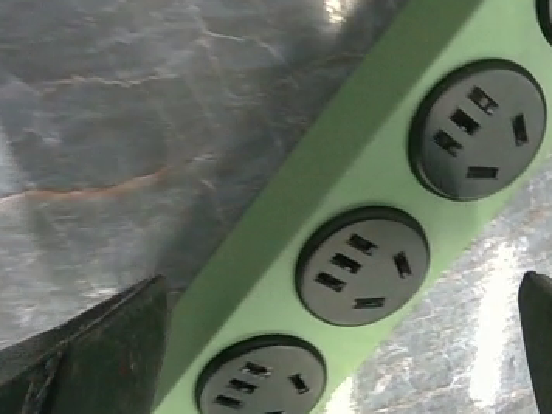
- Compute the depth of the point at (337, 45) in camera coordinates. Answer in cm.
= 15.5
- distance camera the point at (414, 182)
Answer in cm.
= 14.7
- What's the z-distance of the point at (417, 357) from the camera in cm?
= 22.2
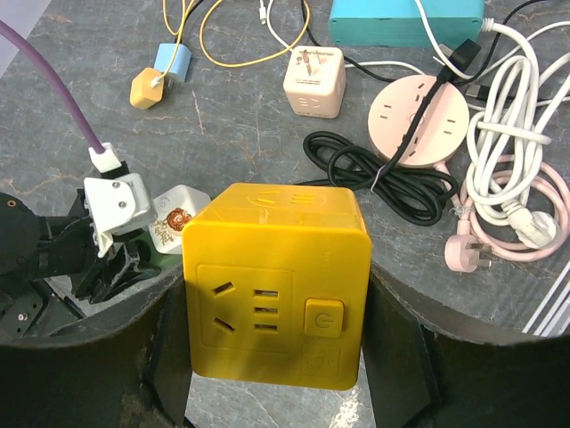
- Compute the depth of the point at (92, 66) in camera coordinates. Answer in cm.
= 53.6
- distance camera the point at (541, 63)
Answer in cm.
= 36.7
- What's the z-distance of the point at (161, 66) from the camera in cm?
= 46.4
